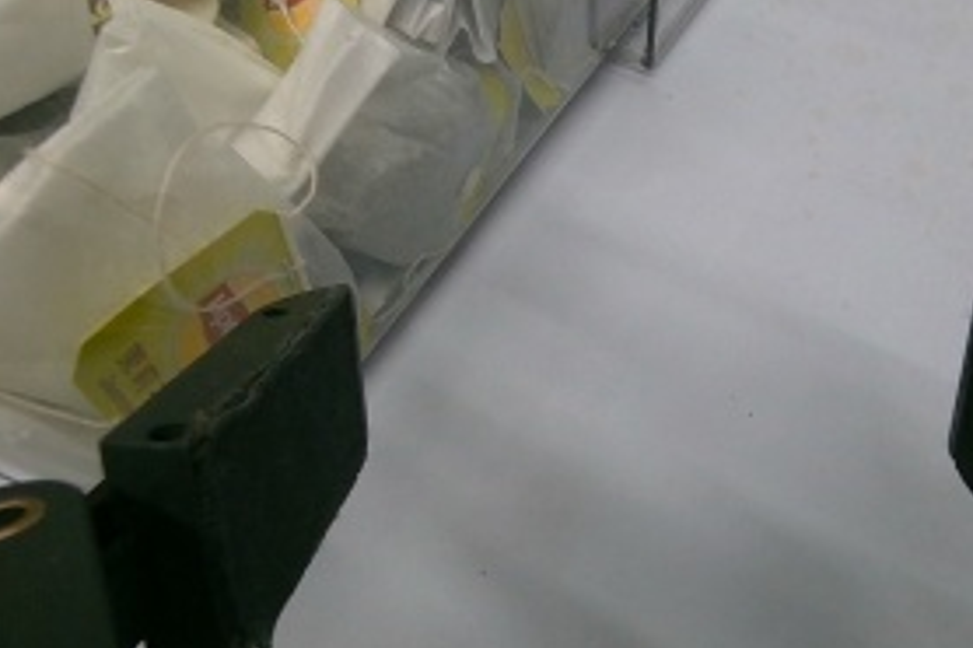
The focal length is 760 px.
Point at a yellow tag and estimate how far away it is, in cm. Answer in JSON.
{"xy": [239, 274], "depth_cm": 9.8}
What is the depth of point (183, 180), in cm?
8.9
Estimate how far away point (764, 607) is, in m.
0.117
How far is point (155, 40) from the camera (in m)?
0.100
